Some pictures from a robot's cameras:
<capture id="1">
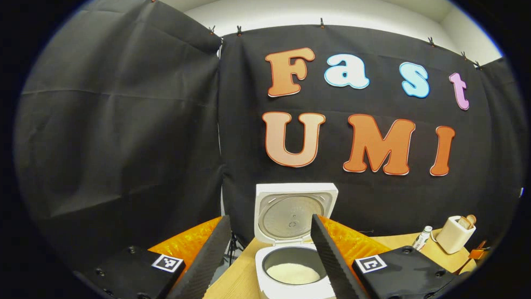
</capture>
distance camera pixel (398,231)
26.3 inches.
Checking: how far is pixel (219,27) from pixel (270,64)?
25.7 inches.
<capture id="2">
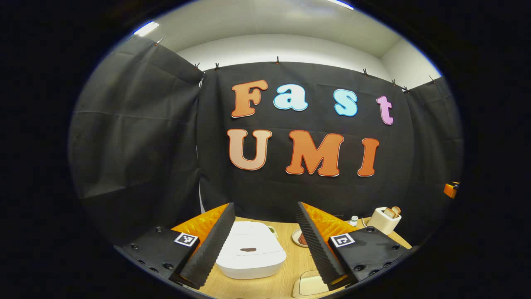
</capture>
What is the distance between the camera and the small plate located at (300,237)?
22.6 inches.
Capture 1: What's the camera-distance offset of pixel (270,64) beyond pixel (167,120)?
9.4 inches.
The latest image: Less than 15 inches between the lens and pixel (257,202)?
No.
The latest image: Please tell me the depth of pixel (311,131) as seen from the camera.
32.5 inches.
